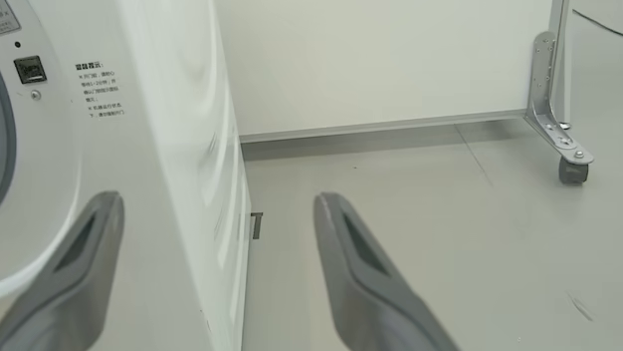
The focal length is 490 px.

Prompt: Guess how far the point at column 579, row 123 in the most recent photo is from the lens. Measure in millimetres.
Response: approx. 1186 millimetres

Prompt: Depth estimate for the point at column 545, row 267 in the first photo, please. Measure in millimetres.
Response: approx. 811 millimetres

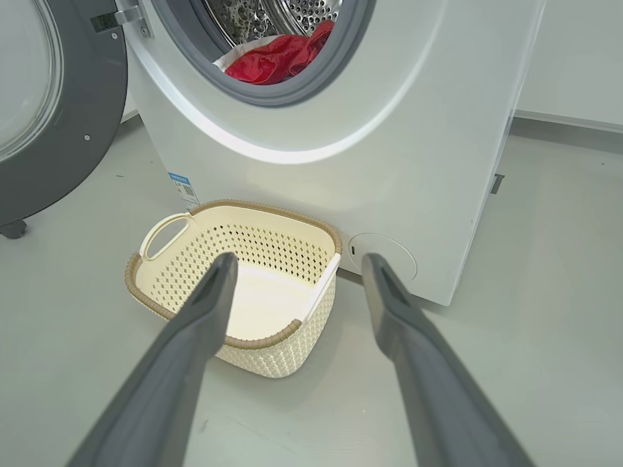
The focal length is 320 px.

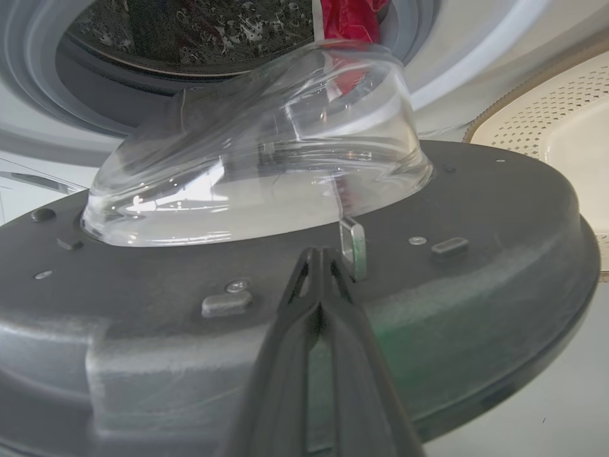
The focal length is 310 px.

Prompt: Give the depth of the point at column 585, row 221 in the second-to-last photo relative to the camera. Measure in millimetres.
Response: approx. 666 millimetres

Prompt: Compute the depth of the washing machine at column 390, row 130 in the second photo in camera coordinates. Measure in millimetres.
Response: approx. 373 millimetres

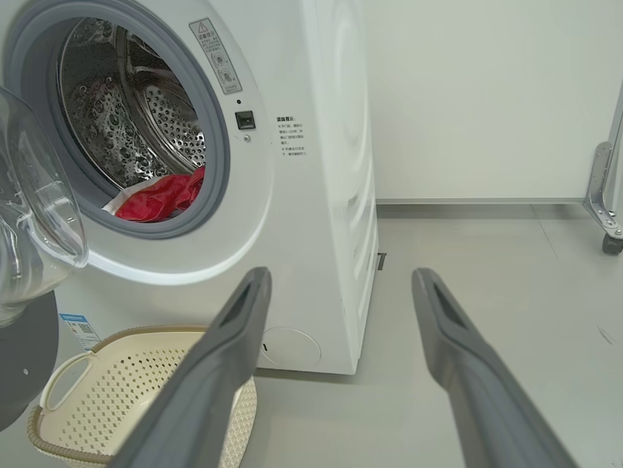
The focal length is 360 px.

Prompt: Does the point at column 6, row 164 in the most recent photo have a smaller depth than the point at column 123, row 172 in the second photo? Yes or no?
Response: yes

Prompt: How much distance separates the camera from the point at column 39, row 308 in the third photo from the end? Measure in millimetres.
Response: approx. 592 millimetres

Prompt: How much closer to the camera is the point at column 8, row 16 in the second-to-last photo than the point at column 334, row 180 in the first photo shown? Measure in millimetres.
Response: 877 millimetres

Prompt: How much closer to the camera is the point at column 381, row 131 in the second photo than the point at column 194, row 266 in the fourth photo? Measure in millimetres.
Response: 198 millimetres

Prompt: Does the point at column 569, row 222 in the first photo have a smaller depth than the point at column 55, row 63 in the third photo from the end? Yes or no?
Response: no

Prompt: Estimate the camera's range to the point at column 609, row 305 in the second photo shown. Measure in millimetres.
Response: approx. 515 millimetres

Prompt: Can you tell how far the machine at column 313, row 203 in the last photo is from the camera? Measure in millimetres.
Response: approx. 466 millimetres

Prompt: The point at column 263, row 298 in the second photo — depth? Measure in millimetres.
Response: approx. 568 millimetres

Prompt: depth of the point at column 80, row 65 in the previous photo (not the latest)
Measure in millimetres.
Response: approx. 273 millimetres

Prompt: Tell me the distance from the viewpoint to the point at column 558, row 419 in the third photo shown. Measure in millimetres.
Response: approx. 460 millimetres

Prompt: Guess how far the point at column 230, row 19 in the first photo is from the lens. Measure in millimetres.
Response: approx. 924 millimetres

